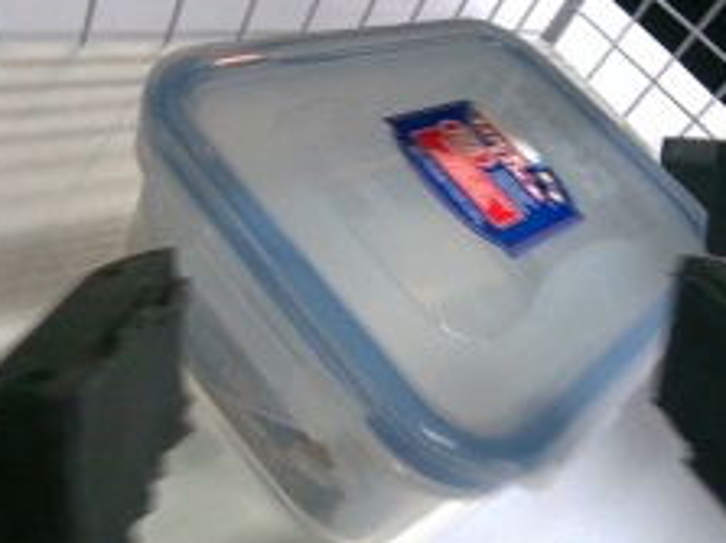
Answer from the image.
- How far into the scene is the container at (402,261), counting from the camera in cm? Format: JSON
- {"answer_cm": 11.6}
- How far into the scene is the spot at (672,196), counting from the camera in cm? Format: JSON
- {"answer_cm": 17.0}
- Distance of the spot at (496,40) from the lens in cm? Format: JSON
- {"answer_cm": 18.5}
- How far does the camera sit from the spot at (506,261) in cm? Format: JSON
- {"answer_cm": 12.7}
